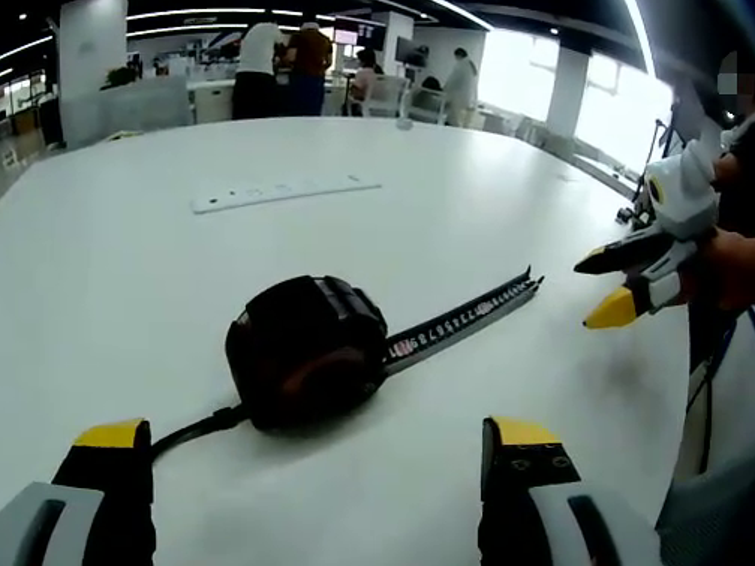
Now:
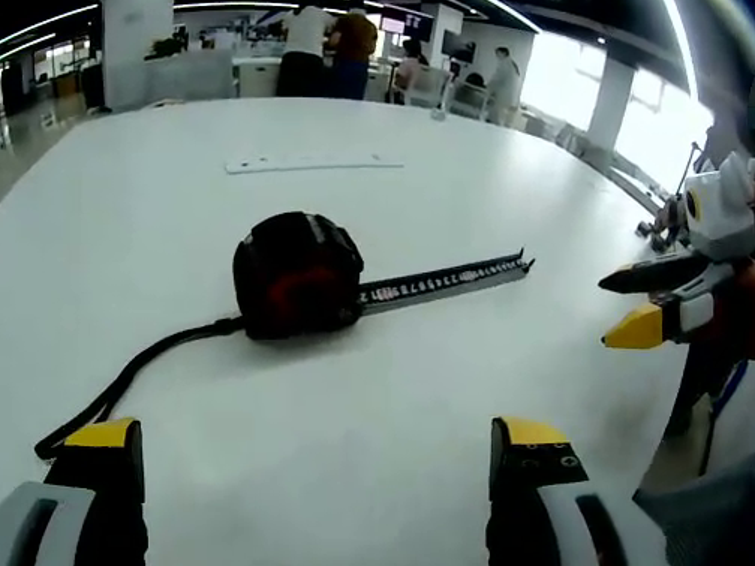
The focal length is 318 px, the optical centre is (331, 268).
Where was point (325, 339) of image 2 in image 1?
[346, 416]
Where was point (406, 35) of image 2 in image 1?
[360, 45]
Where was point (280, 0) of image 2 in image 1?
[232, 21]
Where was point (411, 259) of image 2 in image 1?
[419, 298]
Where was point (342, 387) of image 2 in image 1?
[378, 469]
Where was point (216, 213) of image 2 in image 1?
[189, 265]
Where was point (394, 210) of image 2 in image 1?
[387, 239]
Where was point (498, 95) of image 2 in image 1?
[455, 96]
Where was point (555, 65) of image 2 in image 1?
[508, 60]
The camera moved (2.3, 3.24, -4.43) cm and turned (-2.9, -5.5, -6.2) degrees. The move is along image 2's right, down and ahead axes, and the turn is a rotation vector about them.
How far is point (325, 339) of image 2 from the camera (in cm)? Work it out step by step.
Match in image 1: (346, 416)
Lens distortion: too large to triangulate
Estimated depth ≈ 23.5 cm
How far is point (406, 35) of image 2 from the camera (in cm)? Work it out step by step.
Match in image 1: (360, 45)
Lens distortion: too large to triangulate
Estimated depth ≈ 338.3 cm
